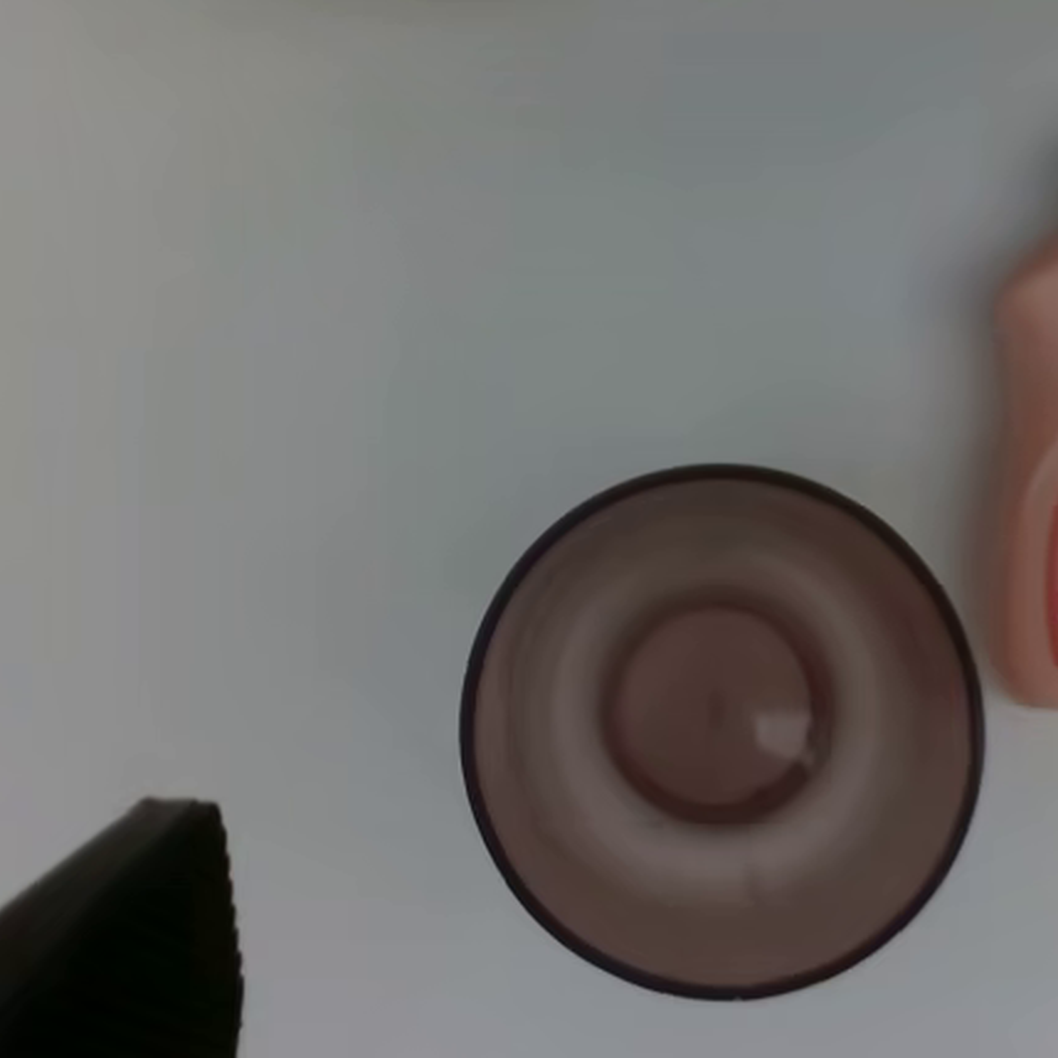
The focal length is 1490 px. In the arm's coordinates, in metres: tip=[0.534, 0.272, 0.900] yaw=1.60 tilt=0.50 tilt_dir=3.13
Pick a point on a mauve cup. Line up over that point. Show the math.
Mauve cup: at (721, 706)
Spot straight below the gripper: (671, 710)
Gap right in the image ≈ 0.009 m
Gap up in the image ≈ 0.001 m
Image right, in the arm's axes = (cos(yaw), sin(yaw)) = (cos(1.60), sin(1.60)) = (-0.029, 1.000)
Image up, in the arm's axes = (-sin(yaw), cos(yaw)) = (-1.000, -0.029)
Move = gap right × image right + gap up × image up = 0.009 × (-0.029, 1.000) + 0.001 × (-1.000, -0.029) = (-0.001, 0.009) m
New position = tip + move = (0.534, 0.272) + (-0.001, 0.009) = (0.533, 0.281) m
Distance to move = √((-0.001)² + 0.009²) = 0.009 m
Already lined up (within 0.02 m)? 0.009 < 0.02, so yes
